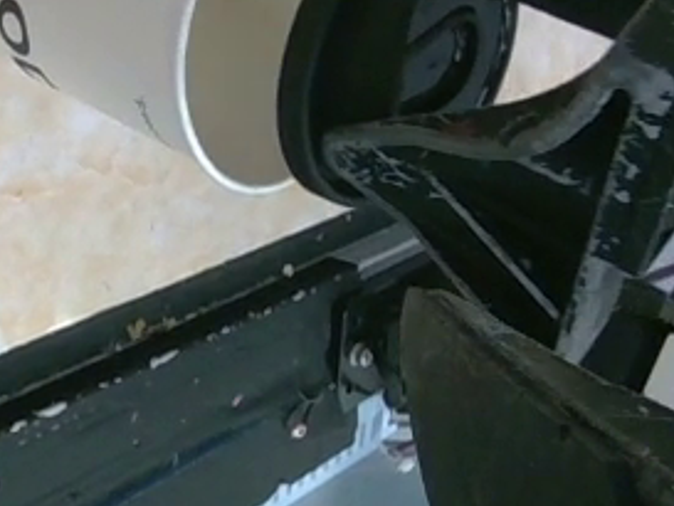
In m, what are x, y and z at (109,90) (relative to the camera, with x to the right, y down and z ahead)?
(-0.065, -0.046, 0.297)

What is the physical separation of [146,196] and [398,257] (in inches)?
8.45

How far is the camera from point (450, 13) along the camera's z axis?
0.283 metres

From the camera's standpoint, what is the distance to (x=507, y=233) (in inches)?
9.56

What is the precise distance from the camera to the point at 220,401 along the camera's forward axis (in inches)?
20.58

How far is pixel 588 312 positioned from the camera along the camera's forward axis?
222 mm

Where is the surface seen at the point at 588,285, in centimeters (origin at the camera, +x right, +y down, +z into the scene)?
(4.4, 0.5, 21.2)

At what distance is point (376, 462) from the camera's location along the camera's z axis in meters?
0.666

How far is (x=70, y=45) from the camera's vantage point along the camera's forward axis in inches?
11.96

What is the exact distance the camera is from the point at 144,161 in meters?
0.430

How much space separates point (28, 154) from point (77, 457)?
14.5cm

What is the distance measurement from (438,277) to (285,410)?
129mm

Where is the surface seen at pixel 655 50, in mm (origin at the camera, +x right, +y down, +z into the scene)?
(46, -31, 172)

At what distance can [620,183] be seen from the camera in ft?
0.620

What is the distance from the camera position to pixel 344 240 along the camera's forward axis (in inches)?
22.99

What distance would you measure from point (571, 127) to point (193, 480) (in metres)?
0.370

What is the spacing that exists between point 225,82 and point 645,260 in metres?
0.121
